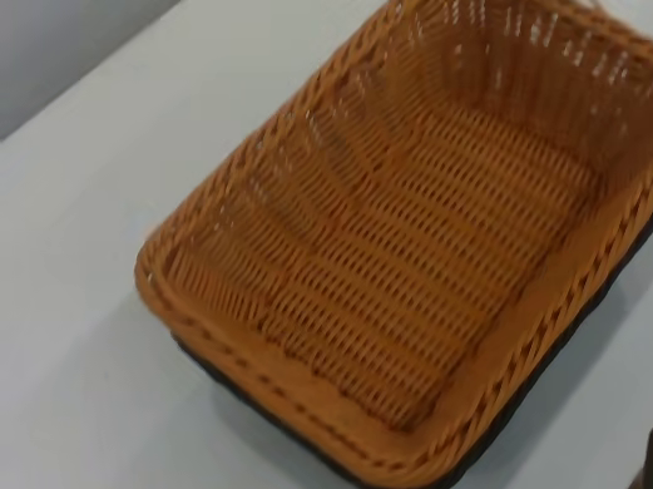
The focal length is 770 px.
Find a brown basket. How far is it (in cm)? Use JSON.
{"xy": [394, 251], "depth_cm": 50.2}
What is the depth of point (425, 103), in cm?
54.1
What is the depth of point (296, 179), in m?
0.472
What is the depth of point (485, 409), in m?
0.369
